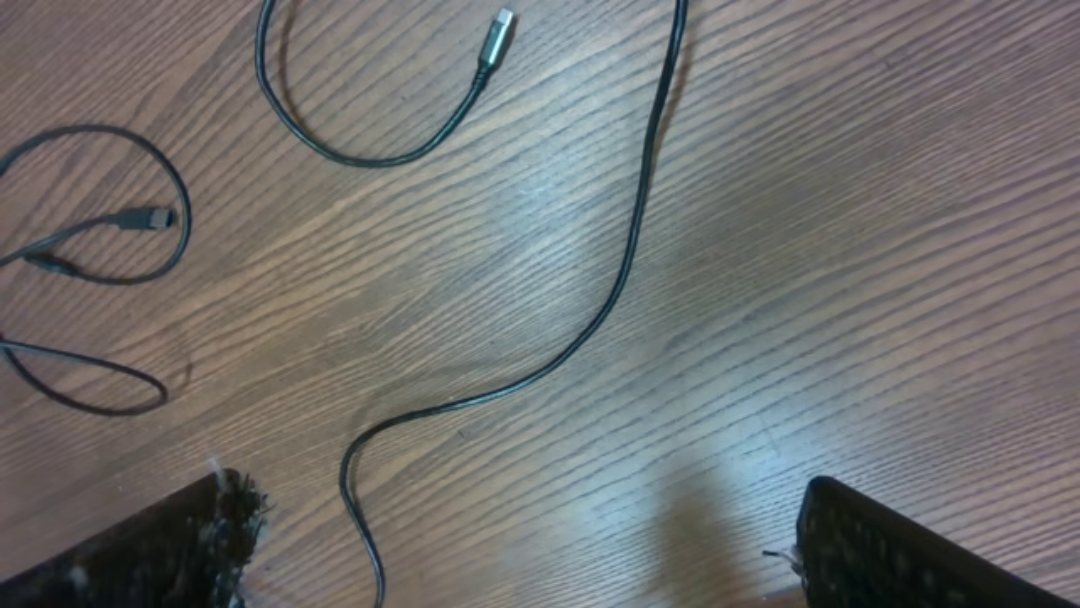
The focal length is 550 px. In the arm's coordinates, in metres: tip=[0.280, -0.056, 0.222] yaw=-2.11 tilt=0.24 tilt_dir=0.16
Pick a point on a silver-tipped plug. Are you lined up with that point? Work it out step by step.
Silver-tipped plug: pixel (496, 43)
Going straight down, the gripper lands at: (600, 265)
Error right in the image ≈ -0.059 m
Error up in the image ≈ 0.120 m
Image right, in the arm's axes = (cos(yaw), sin(yaw)) = (cos(-2.11), sin(-2.11)) = (-0.513, -0.858)
Image up, in the arm's axes = (-sin(yaw), cos(yaw)) = (0.858, -0.513)
Move = error right × image right + error up × image up = -0.059 × (-0.513, -0.858) + 0.120 × (0.858, -0.513) = (0.133, -0.011) m
New position = tip + move = (0.280, -0.056) + (0.133, -0.011) = (0.413, -0.067) m
Distance to move = √(0.133² + (-0.011)²) = 0.133 m
Lined up (within 0.02 m)? 0.133 ≥ 0.02, so no
